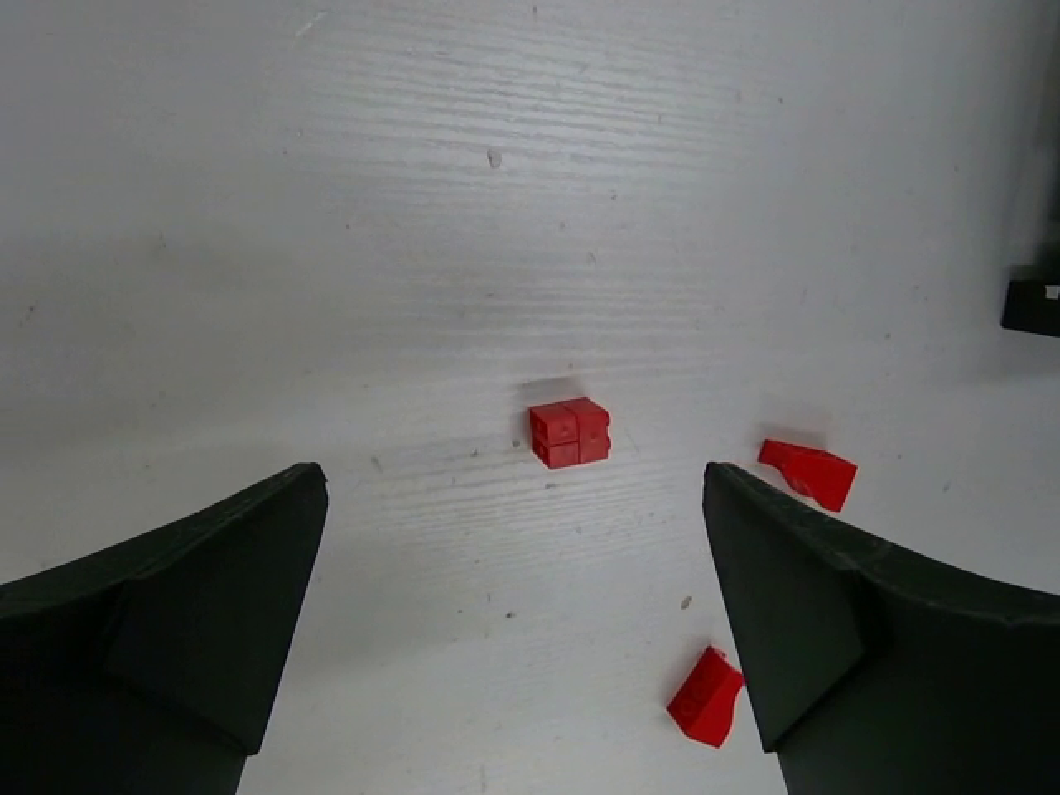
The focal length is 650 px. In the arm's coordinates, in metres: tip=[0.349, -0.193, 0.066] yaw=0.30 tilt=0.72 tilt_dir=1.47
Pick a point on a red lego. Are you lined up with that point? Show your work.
Red lego: at (701, 708)
Going straight down, the gripper lands at: (460, 421)
Gap right in the image ≈ 0.088 m
Gap up in the image ≈ -0.121 m
Image right, in the arm's axes = (cos(yaw), sin(yaw)) = (cos(0.30), sin(0.30)) = (0.955, 0.296)
Image up, in the arm's axes = (-sin(yaw), cos(yaw)) = (-0.296, 0.955)
Move = gap right × image right + gap up × image up = 0.088 × (0.955, 0.296) + (-0.121) × (-0.296, 0.955) = (0.120, -0.090) m
Goal = tip + move = (0.349, -0.193) + (0.120, -0.090) = (0.469, -0.283) m
Length of the move = √(0.120² + (-0.090)²) = 0.150 m
Lined up (within 0.02 m)? 0.150 ≥ 0.02, so no
